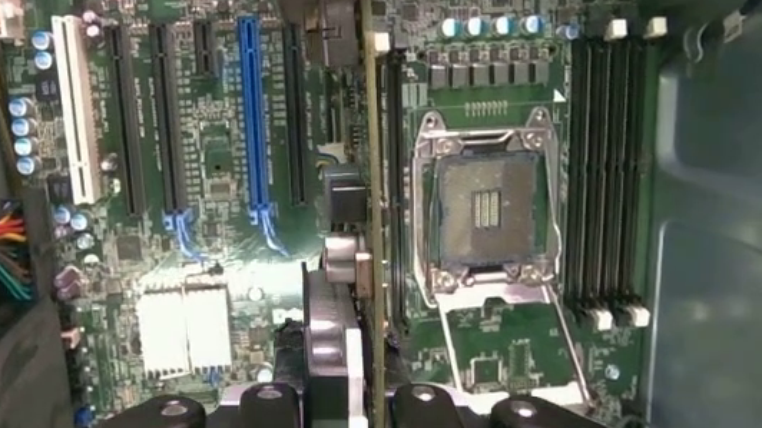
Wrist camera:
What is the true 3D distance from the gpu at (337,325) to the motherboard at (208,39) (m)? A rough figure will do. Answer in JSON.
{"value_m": 0.17}
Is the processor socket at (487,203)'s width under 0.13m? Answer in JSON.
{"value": true}
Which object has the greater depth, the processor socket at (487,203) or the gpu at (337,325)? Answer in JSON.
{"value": "processor socket"}
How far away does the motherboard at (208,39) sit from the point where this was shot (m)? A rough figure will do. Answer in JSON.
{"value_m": 0.26}
